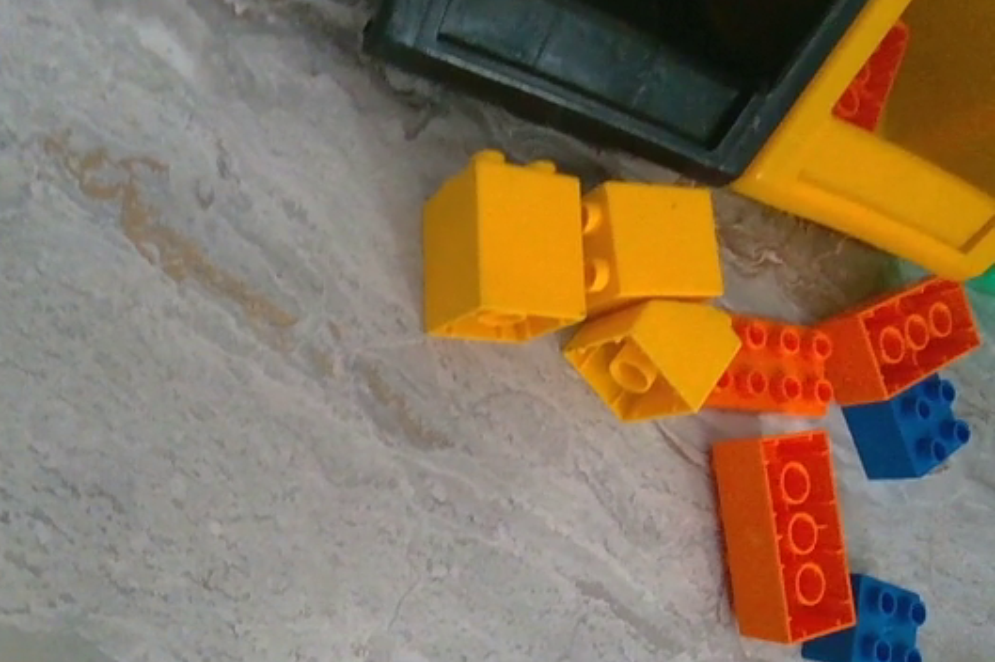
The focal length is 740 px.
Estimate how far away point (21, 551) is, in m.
0.162
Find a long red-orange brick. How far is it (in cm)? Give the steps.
Position in the image: (783, 535)
Edges: (768, 437), (797, 642)
Size in pixels = √((797 − 768)² + (642 − 437)²) = 207 px
Physical size ≈ 6.4 cm
Distance from the camera = focal length × physical size ÷ size in pixels = 740 × 6.4 ÷ 207 = 22.9 cm
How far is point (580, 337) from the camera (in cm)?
22.1
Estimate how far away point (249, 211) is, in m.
0.190
